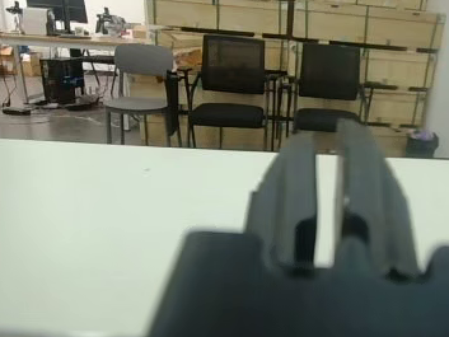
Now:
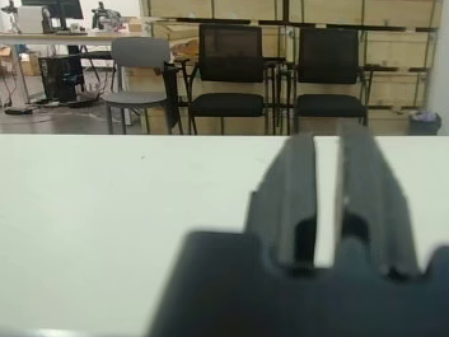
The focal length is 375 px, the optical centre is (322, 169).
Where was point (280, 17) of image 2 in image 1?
[284, 31]
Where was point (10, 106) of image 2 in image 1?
[9, 105]
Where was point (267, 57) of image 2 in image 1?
[269, 70]
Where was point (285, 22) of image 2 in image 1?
[289, 36]
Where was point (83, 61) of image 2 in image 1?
[84, 65]
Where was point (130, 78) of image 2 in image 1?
[131, 84]
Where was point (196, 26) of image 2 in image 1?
[200, 36]
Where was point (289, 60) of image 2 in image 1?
[291, 74]
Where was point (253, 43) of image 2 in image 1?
[256, 56]
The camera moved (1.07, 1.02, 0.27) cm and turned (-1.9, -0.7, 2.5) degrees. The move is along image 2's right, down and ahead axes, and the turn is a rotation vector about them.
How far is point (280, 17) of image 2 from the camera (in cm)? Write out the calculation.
Match in image 1: (284, 31)
Lens distortion: small
Without the rotation = (284, 31) rotated by (1.9, 0.7, -2.5) degrees = (282, 19)
Disparity in x = 282 - 280 = 2 px, too small to triangulate
Depth ~ 267.2 cm
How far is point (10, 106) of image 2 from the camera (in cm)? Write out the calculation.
Match in image 1: (9, 105)
Lens distortion: small
Without the rotation = (9, 105) rotated by (1.9, 0.7, -2.5) degrees = (12, 106)
Disparity in x = 12 - 10 = 2 px, too small to triangulate
Depth ~ 368.9 cm
